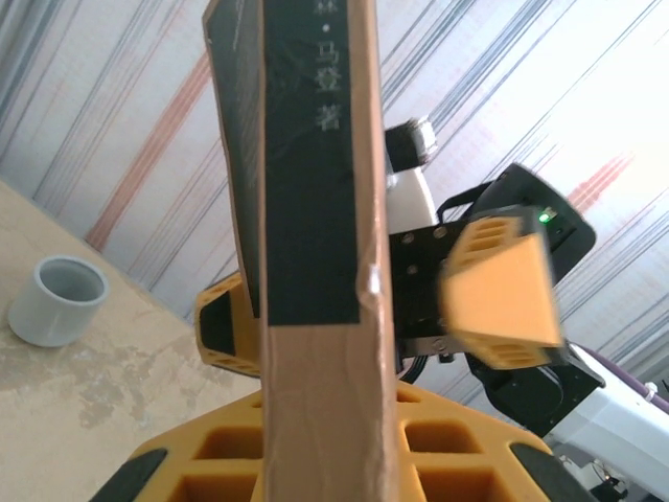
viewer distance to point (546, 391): 24 centimetres
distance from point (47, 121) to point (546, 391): 73 centimetres
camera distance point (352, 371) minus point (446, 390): -61 centimetres
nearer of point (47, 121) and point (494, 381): Point (494, 381)
